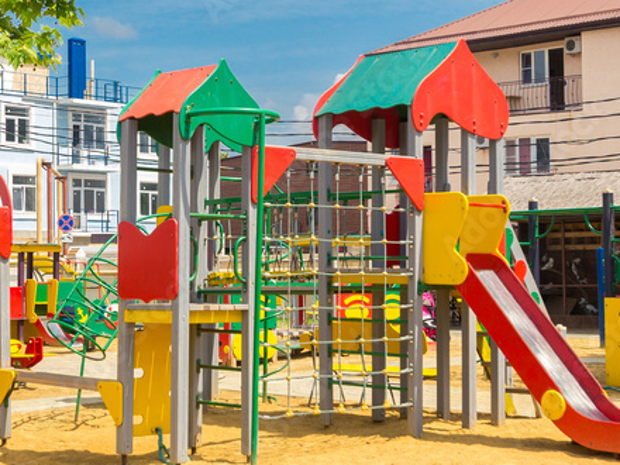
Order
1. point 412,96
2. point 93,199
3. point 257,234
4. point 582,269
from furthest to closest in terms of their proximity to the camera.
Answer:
point 93,199, point 582,269, point 412,96, point 257,234

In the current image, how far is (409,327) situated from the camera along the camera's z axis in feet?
37.3

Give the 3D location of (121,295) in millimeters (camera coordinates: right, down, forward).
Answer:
(-1566, 525, 8750)

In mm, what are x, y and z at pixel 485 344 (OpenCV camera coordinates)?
(1974, 1264, 12490)

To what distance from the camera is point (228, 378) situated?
15620 mm

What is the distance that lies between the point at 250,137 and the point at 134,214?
1.17 metres

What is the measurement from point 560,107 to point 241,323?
83.7 feet

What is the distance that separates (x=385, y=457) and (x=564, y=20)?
2595 cm

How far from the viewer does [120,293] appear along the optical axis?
8794 mm

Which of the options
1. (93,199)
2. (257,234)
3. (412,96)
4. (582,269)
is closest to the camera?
(257,234)

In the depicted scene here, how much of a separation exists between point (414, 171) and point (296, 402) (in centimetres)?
432

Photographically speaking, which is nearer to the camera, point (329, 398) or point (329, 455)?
point (329, 455)

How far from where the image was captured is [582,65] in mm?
32507

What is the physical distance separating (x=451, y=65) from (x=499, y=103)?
84cm

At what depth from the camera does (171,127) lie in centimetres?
956

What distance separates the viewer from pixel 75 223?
4953 centimetres

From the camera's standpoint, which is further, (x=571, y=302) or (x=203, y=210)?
(x=571, y=302)

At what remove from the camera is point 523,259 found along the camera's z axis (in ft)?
39.3

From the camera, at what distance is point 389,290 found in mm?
12500

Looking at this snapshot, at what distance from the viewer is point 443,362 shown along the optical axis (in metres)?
11.8

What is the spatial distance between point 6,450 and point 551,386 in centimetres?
509

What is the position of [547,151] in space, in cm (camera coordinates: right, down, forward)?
(720, -251, 3334)

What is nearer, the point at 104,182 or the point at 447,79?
the point at 447,79
